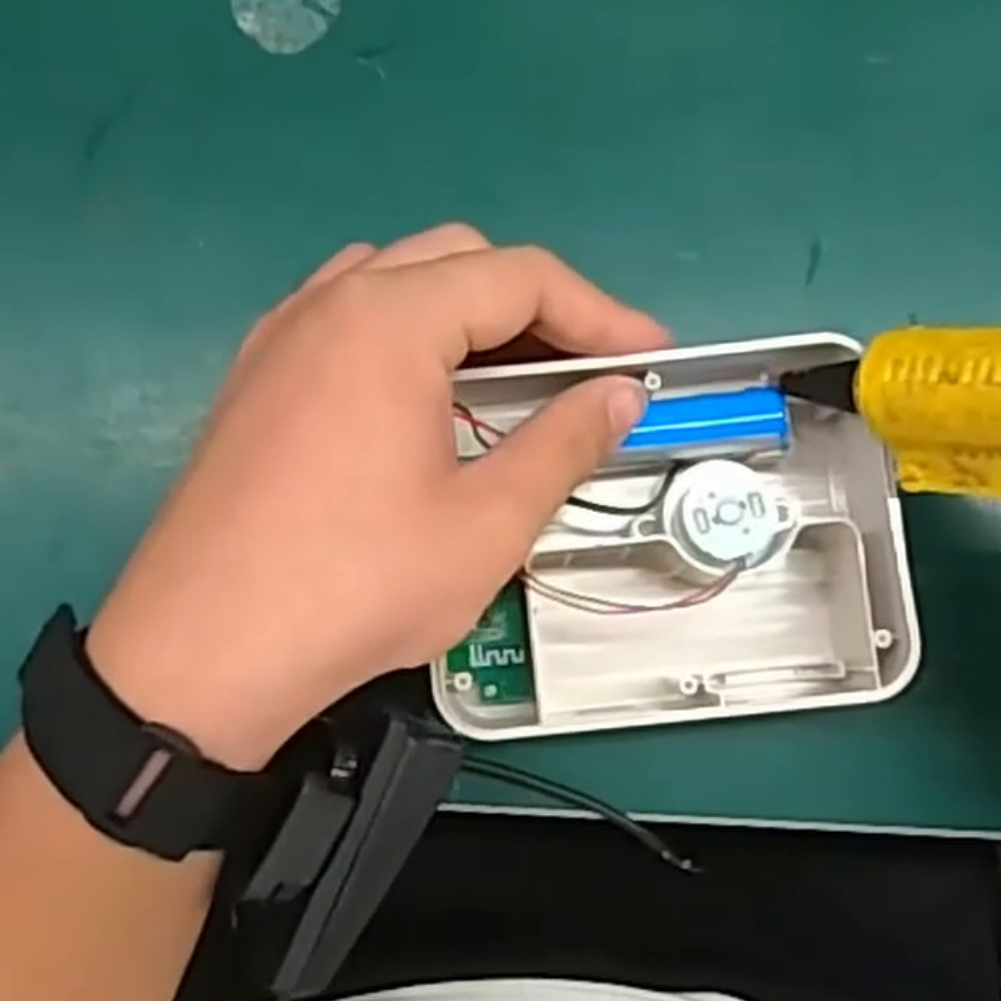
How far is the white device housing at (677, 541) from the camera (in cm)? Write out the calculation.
Endpoints: (432, 668), (919, 668)
Physical size ≈ 13.6 cm
Size in the image = 919 − 432 = 487 px
Focal length ≈ 1200 px
Distance = focal length × physical size / size in the image = 1200 × 13.6 / 487 = 33.5 cm
